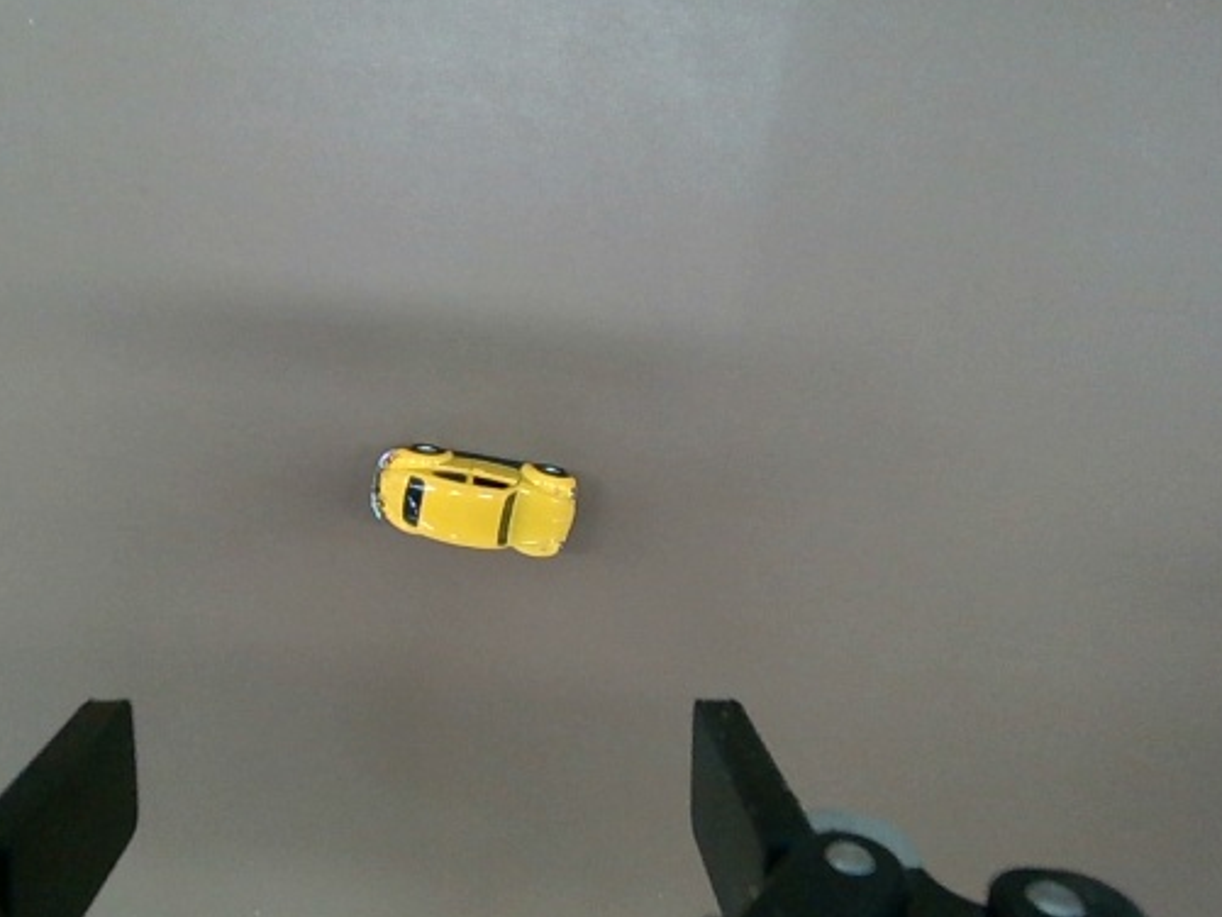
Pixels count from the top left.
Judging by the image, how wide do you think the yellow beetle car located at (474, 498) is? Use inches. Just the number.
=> 1.9
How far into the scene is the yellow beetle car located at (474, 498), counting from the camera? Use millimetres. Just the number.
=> 487
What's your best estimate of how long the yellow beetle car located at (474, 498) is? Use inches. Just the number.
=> 4.3
